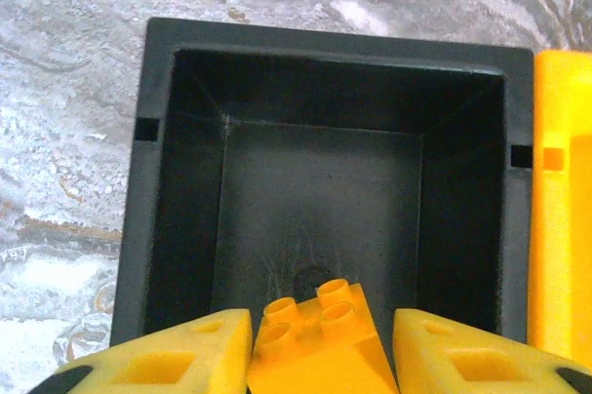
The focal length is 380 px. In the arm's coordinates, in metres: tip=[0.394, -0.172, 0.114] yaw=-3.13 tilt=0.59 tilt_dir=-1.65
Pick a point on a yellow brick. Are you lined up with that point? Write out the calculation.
Yellow brick: at (312, 367)
Spot straight below the gripper: (322, 330)
Error right in the image ≈ -0.003 m
Error up in the image ≈ -0.007 m
Image right, in the arm's axes = (cos(yaw), sin(yaw)) = (cos(-3.13), sin(-3.13)) = (-1.000, -0.012)
Image up, in the arm's axes = (-sin(yaw), cos(yaw)) = (0.012, -1.000)
Move = error right × image right + error up × image up = -0.003 × (-1.000, -0.012) + (-0.007) × (0.012, -1.000) = (0.003, 0.007) m
Target = tip + move = (0.394, -0.172) + (0.003, 0.007) = (0.397, -0.165) m
Distance to move = √(0.003² + 0.007²) = 0.008 m
Lined up (within 0.02 m)? 0.008 < 0.02, so yes
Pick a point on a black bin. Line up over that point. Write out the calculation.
Black bin: at (332, 38)
Spot straight below the gripper: (322, 330)
Error right in the image ≈ 0.003 m
Error up in the image ≈ 0.082 m
Image right, in the arm's axes = (cos(yaw), sin(yaw)) = (cos(-3.13), sin(-3.13)) = (-1.000, -0.012)
Image up, in the arm's axes = (-sin(yaw), cos(yaw)) = (0.012, -1.000)
Move = error right × image right + error up × image up = 0.003 × (-1.000, -0.012) + 0.082 × (0.012, -1.000) = (-0.002, -0.082) m
Target = tip + move = (0.394, -0.172) + (-0.002, -0.082) = (0.392, -0.254) m
Distance to move = √((-0.002)² + (-0.082)²) = 0.082 m
Lined up already (within 0.02 m)? 0.082 ≥ 0.02, so no
